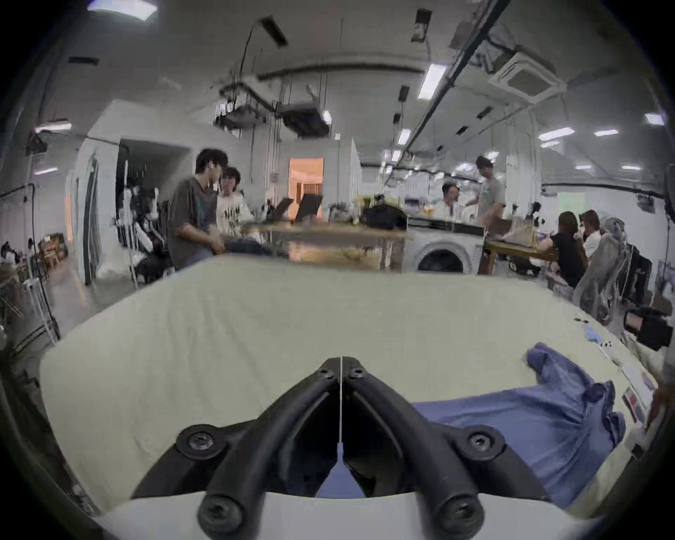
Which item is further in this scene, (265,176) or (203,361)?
(265,176)

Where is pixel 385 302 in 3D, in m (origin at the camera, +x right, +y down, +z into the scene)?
(0.147, 0.099, 0.602)

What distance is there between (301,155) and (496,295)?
20.880 feet

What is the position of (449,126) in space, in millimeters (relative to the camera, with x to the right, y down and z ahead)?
(4654, -6015, 6087)

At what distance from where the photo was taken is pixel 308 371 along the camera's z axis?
0.322m

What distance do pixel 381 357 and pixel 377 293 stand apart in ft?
1.067

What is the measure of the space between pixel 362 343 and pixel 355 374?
33.8cm

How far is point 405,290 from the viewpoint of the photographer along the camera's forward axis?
704mm

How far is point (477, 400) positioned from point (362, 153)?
26.883 ft

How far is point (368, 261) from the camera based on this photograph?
5.186 ft

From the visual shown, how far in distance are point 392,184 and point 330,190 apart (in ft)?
9.288

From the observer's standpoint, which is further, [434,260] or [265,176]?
[265,176]

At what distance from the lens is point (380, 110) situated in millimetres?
5822

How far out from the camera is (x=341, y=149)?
17.836 ft

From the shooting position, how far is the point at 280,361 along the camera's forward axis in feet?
1.106

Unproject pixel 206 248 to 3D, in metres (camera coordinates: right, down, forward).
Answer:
(-0.892, -0.152, 1.171)

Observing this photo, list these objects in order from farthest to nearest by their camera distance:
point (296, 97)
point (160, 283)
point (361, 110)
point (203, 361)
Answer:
point (361, 110) > point (296, 97) > point (160, 283) > point (203, 361)

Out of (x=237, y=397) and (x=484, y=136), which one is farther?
(x=484, y=136)

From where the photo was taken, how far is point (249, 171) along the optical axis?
16.847ft

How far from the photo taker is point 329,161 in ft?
18.231

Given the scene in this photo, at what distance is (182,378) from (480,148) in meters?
9.314

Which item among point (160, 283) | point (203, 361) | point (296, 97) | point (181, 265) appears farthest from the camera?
point (296, 97)

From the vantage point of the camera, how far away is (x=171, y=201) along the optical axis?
951mm
